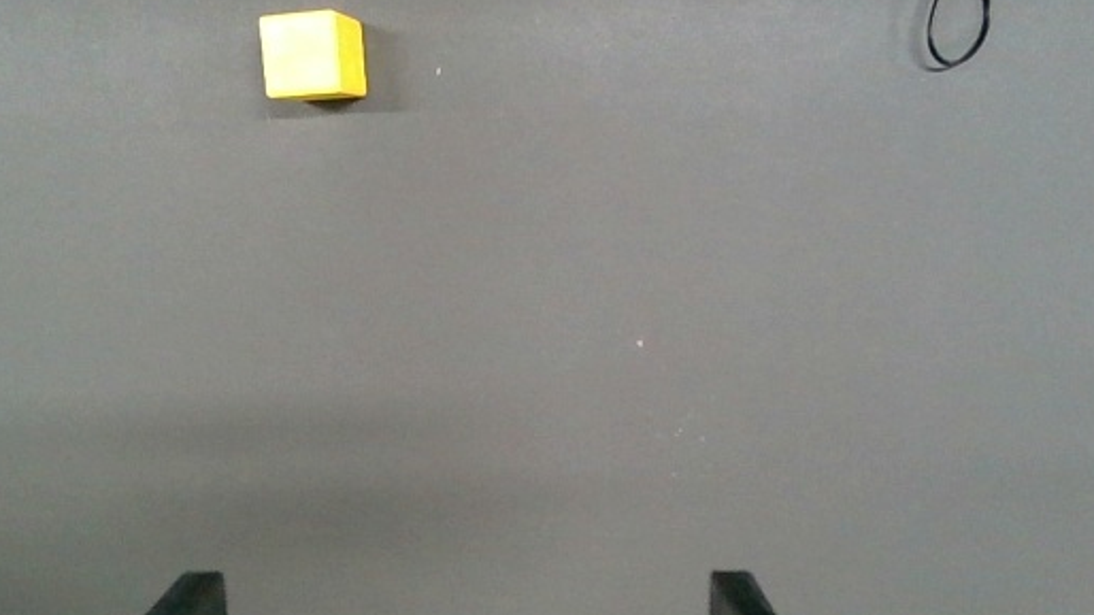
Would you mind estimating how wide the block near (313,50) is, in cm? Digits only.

6.4

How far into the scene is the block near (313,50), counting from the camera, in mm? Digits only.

506

